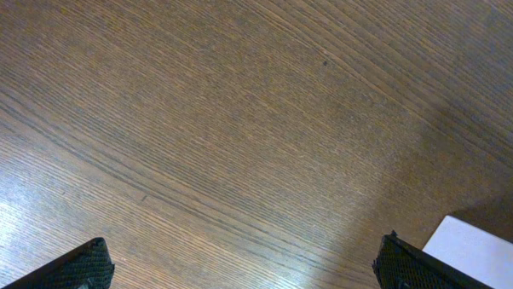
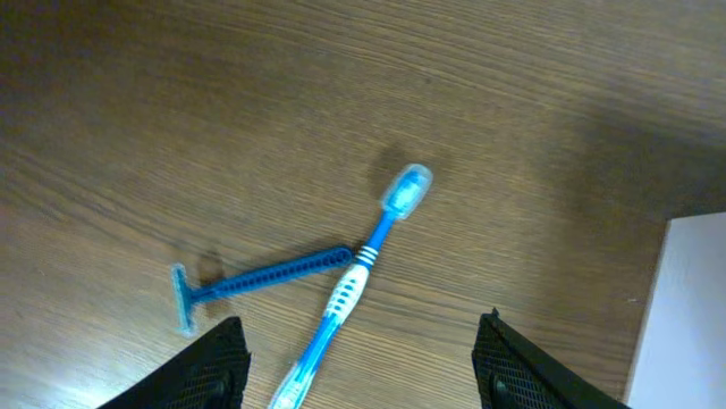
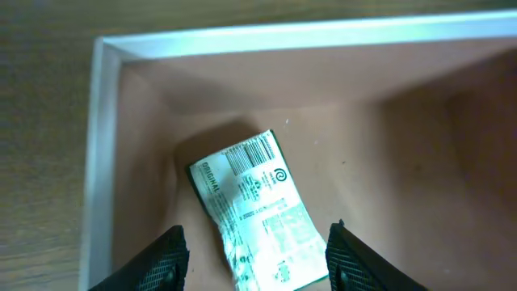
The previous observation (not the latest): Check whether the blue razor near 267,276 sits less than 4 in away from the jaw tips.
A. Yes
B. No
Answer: B.
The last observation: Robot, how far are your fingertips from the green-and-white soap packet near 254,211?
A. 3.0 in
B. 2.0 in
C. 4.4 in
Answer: B.
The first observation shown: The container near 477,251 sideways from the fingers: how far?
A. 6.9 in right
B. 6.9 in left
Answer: A.
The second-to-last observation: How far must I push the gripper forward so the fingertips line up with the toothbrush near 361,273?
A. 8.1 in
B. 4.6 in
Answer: B.
